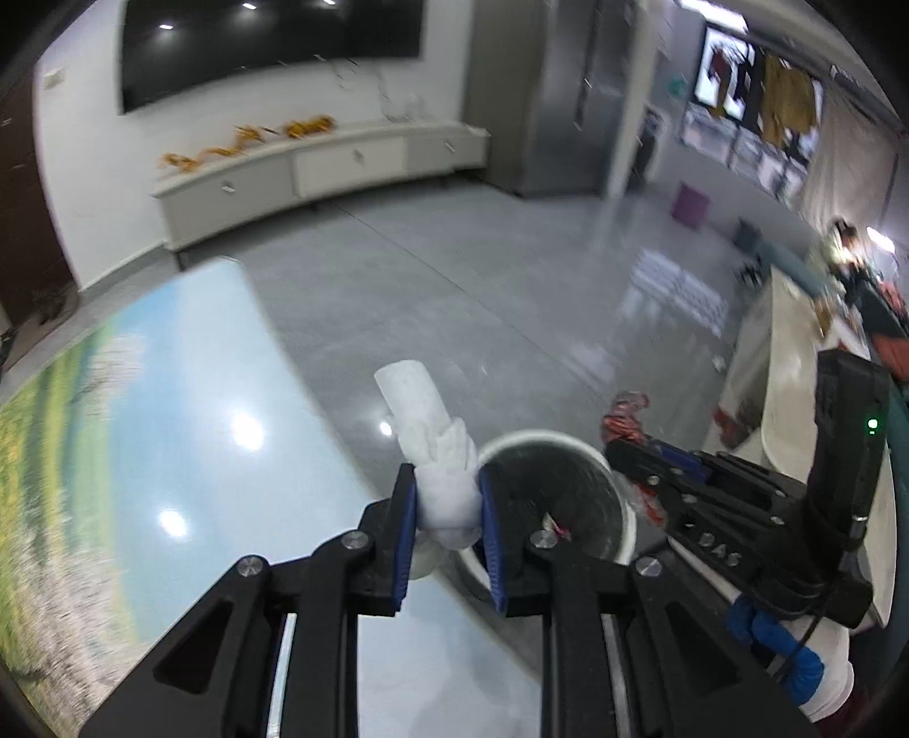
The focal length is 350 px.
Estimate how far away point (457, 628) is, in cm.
15.6
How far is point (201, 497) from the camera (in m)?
0.184
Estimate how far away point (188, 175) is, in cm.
95.5
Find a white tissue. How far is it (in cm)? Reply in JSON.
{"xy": [433, 441], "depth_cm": 12.1}
